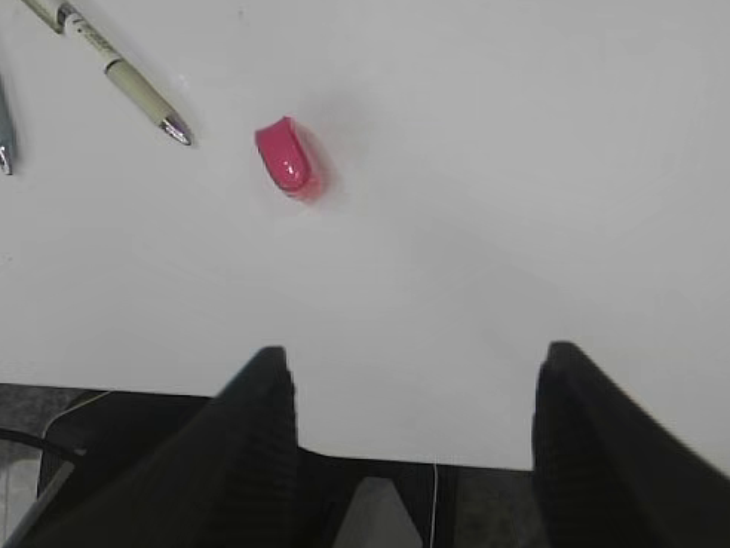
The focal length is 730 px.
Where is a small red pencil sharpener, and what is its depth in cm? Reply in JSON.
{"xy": [285, 147], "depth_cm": 33.1}
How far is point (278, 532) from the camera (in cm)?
10.6
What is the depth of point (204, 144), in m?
0.37
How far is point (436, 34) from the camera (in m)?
0.37
